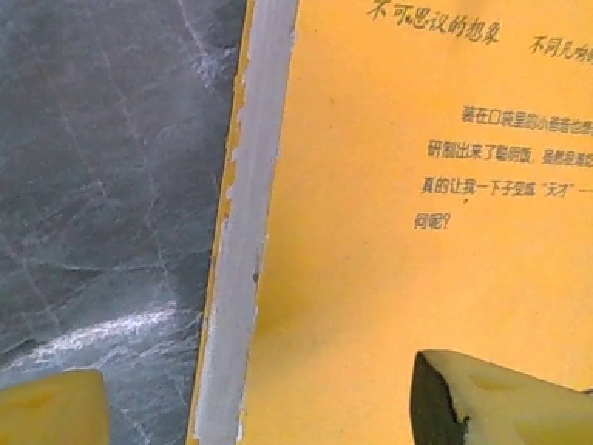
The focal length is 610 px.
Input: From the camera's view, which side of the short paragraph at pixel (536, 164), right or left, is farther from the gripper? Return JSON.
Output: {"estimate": "right"}
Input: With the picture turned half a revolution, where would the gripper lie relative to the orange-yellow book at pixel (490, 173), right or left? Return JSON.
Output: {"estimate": "right"}
